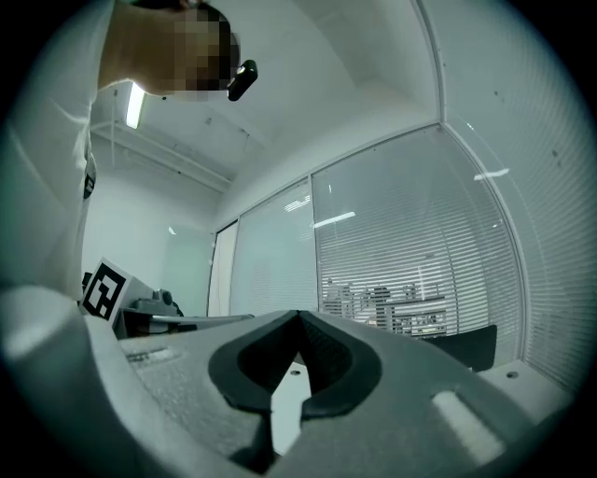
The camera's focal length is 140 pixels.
[INFO] the spot at pixel (395,198) distance from viewpoint: 0.8 m
[INFO] real distance the spot at pixel (188,180) to the spot at pixel (395,198): 3.5 m
[INFO] the spot at pixel (277,217) range from camera: 1.5 m
[INFO] range the spot at pixel (200,241) to the spot at pixel (187,137): 1.9 m
[INFO] est. distance the spot at pixel (277,217) to the spot at pixel (422,287): 1.3 m
[INFO] estimated depth of the spot at pixel (173,217): 2.1 m
